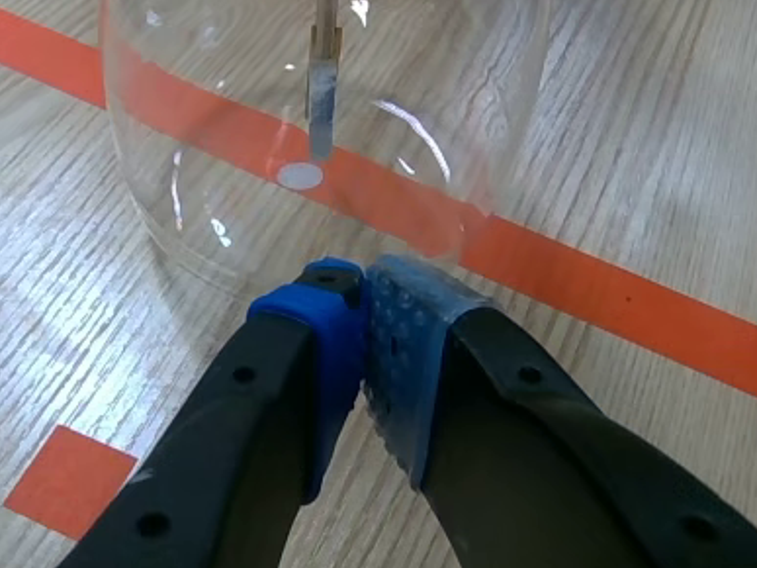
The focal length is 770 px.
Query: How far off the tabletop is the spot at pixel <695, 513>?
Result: 8.0 centimeters
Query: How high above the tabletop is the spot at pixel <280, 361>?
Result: 6.0 centimeters
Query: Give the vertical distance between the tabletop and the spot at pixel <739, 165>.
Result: 0.0 centimeters
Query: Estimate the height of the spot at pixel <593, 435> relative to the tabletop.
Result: 7.3 centimeters
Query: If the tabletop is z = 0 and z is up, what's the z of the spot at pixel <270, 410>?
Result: 6.6 centimeters
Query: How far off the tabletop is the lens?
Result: 15.9 centimeters
